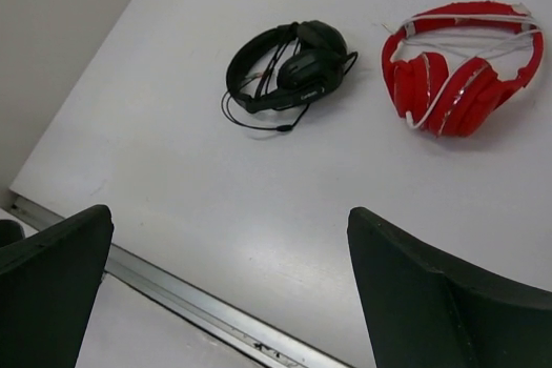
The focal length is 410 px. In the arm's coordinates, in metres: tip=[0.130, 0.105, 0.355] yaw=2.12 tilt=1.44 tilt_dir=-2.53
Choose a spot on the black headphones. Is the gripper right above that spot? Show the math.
Black headphones: pixel (312, 73)
Going straight down, the gripper lands at: (401, 342)
Error right in the picture ≈ -0.039 m
Error up in the picture ≈ 0.323 m
Picture right, in the arm's axes = (cos(yaw), sin(yaw)) = (cos(2.12), sin(2.12)) = (-0.522, 0.853)
Picture up, in the arm's axes = (-sin(yaw), cos(yaw)) = (-0.853, -0.522)
Move = error right × picture right + error up × picture up = -0.039 × (-0.522, 0.853) + 0.323 × (-0.853, -0.522) = (-0.255, -0.202) m
Goal = tip + move = (0.130, 0.105) + (-0.255, -0.202) = (-0.125, -0.097) m
Distance to move = √((-0.255)² + (-0.202)²) = 0.325 m
Lined up (within 0.02 m)? 0.325 ≥ 0.02, so no
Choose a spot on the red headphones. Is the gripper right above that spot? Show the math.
Red headphones: pixel (441, 102)
Going straight down, the gripper lands at: (401, 342)
Error right in the picture ≈ 0.095 m
Error up in the picture ≈ 0.222 m
Picture right, in the arm's axes = (cos(yaw), sin(yaw)) = (cos(2.12), sin(2.12)) = (-0.522, 0.853)
Picture up, in the arm's axes = (-sin(yaw), cos(yaw)) = (-0.853, -0.522)
Move = error right × picture right + error up × picture up = 0.095 × (-0.522, 0.853) + 0.222 × (-0.853, -0.522) = (-0.239, -0.035) m
Goal = tip + move = (0.130, 0.105) + (-0.239, -0.035) = (-0.109, 0.070) m
Distance to move = √((-0.239)² + (-0.035)²) = 0.242 m
Lined up (within 0.02 m)? 0.242 ≥ 0.02, so no
